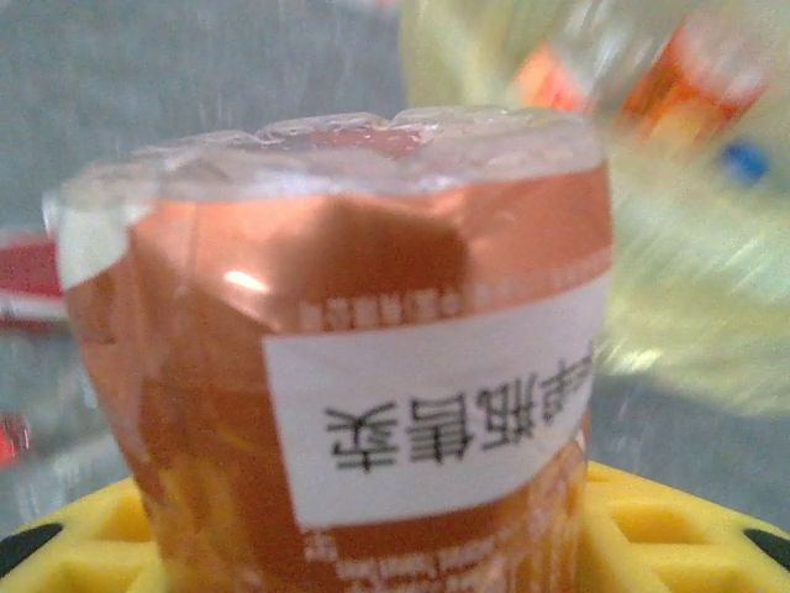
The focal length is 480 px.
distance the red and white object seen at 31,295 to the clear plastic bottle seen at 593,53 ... 40.7 cm
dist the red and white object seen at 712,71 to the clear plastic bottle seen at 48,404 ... 49.0 cm
